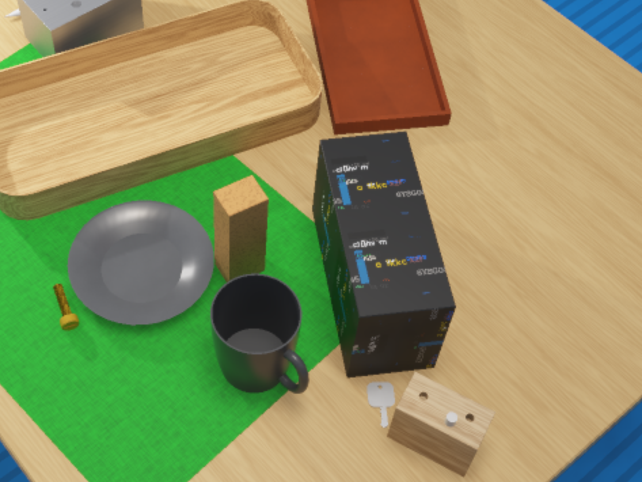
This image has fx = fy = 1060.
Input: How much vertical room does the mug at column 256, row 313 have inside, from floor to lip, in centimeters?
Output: around 9.3 cm
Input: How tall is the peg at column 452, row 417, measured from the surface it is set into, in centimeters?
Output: around 1.1 cm
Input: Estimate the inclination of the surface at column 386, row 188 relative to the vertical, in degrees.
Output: around 90°
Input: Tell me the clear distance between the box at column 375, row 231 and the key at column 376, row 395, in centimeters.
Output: around 0.9 cm
